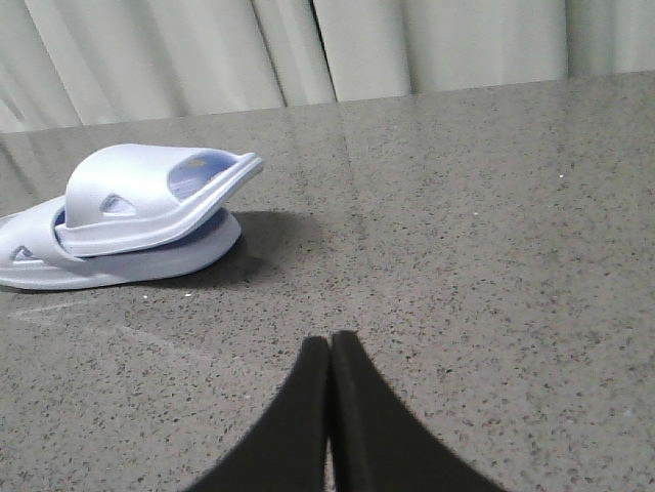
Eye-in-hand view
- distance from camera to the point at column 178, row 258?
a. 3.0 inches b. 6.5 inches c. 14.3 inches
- c
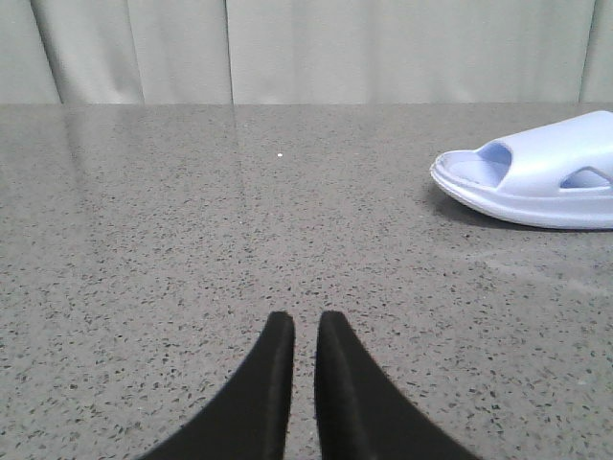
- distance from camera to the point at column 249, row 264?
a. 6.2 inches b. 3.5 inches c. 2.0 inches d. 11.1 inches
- d
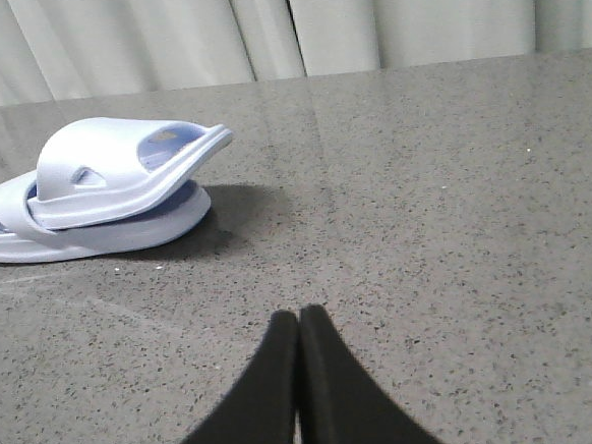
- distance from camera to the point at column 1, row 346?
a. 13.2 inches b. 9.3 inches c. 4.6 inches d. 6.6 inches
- a
